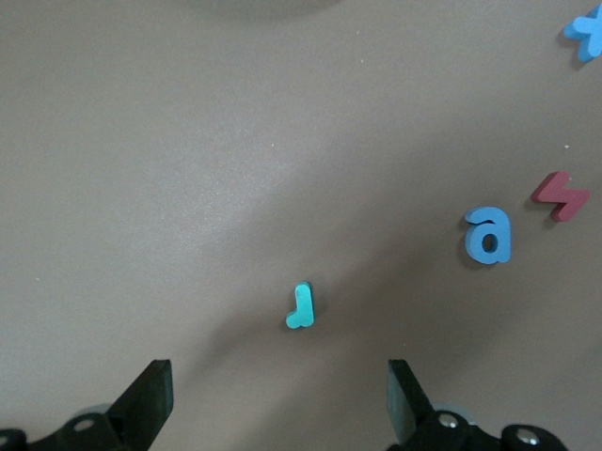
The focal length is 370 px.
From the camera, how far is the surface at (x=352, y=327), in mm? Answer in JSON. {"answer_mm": 220}
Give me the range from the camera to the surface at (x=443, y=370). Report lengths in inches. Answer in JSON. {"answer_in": 8.8}
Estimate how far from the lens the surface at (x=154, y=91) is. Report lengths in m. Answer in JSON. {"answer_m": 0.208}
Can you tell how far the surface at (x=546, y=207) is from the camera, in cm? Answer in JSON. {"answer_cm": 21.7}
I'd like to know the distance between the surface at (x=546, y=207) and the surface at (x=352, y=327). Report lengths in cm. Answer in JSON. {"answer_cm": 13.7}
